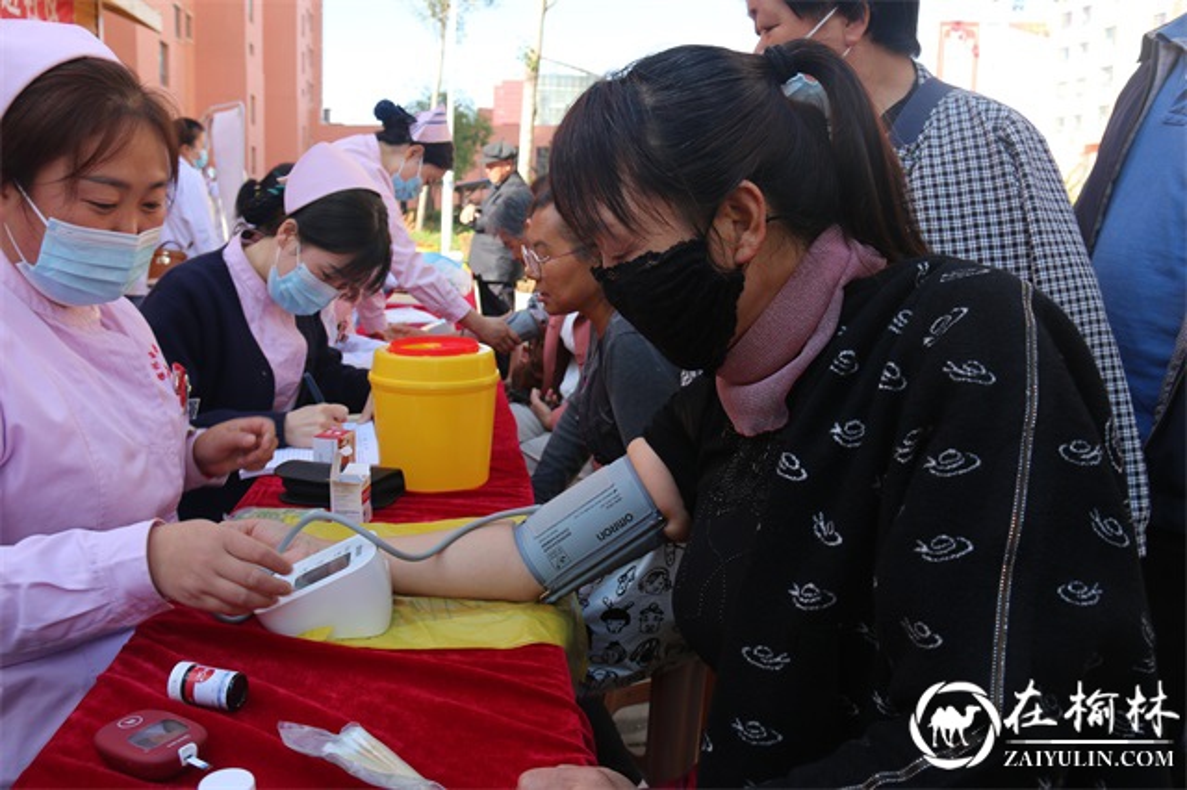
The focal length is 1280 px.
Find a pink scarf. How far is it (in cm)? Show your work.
Pixel: (791, 332)
Edges: (733, 423), (852, 240)
Size in pixels = √((852 − 733)² + (423 − 240)²) = 218 px
True size ≈ 19.7 cm
Distance = focal length × true size ÷ size in pixels = 1280 × 19.7 ÷ 218 = 115.7 cm
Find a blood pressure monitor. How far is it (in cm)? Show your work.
Pixel: (336, 594)
Edges: (260, 622), (388, 573)
Size in pixels = √((388 − 260)² + (622 − 573)²) = 137 px
True size ≈ 13.6 cm
Distance = focal length × true size ÷ size in pixels = 1280 × 13.6 ÷ 137 = 127.1 cm
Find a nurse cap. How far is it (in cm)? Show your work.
Pixel: (323, 177)
Edges: (284, 188), (358, 165)
Size in pixels = √((358 − 284)² + (188 − 165)²) = 77 px
True size ≈ 13.9 cm
Distance = focal length × true size ÷ size in pixels = 1280 × 13.9 ÷ 77 = 231.1 cm
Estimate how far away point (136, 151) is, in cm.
139.5
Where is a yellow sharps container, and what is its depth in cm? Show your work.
Pixel: (434, 410)
Edges: (427, 336), (444, 490)
Size in pixels = √((444 − 427)² + (490 − 336)²) = 155 px
True size ≈ 21.2 cm
Distance = focal length × true size ÷ size in pixels = 1280 × 21.2 ÷ 155 = 175.1 cm
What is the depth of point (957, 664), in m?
0.930
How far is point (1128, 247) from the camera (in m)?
1.761
